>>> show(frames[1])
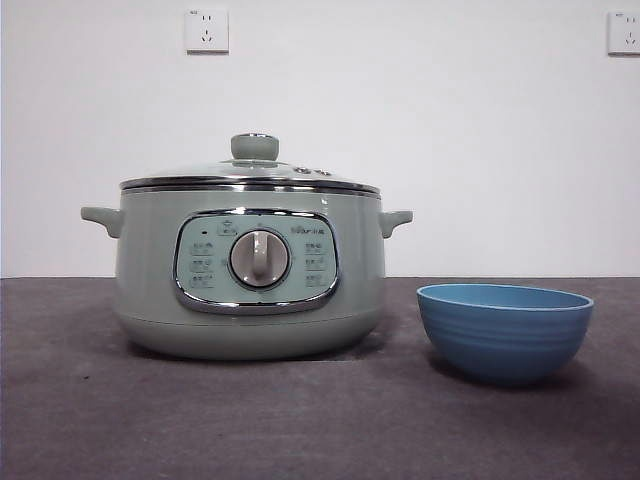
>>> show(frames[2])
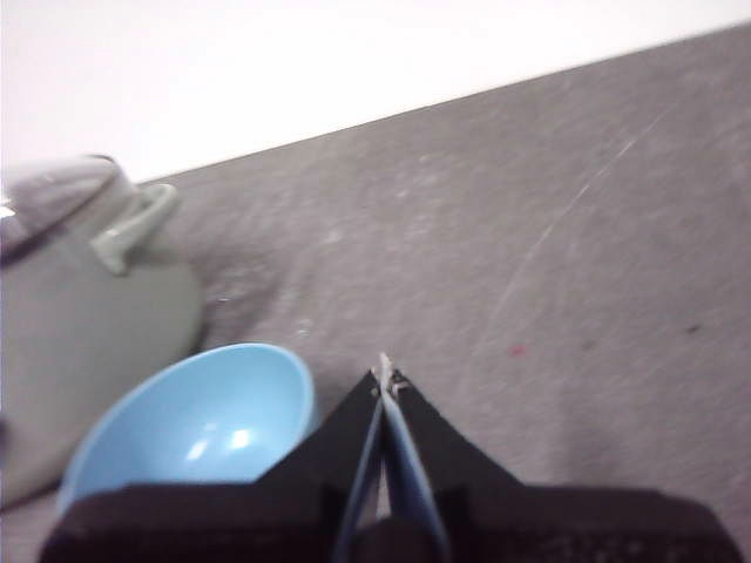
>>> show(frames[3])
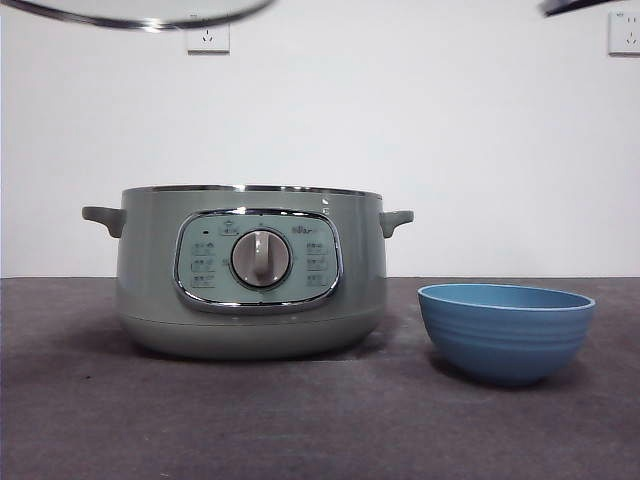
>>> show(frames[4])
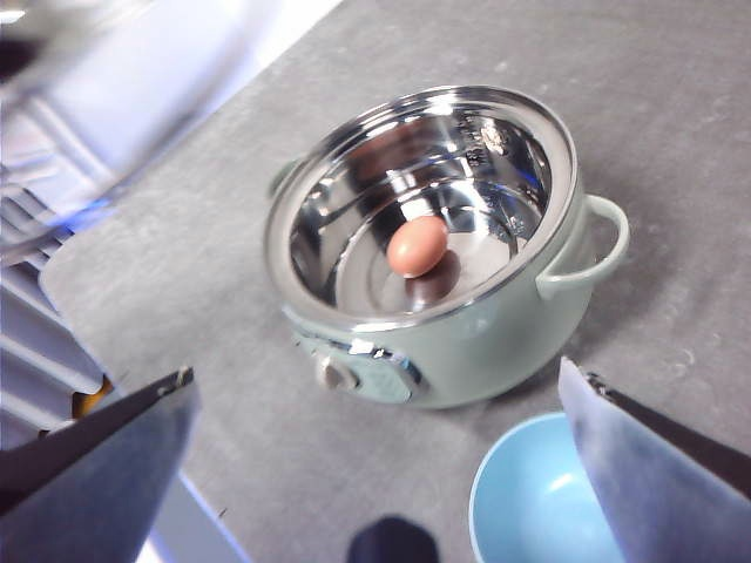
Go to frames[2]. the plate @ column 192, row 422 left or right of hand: left
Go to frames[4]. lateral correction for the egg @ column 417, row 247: right by 26 millimetres
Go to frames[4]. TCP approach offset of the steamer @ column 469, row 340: 176 millimetres
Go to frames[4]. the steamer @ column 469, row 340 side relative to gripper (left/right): right
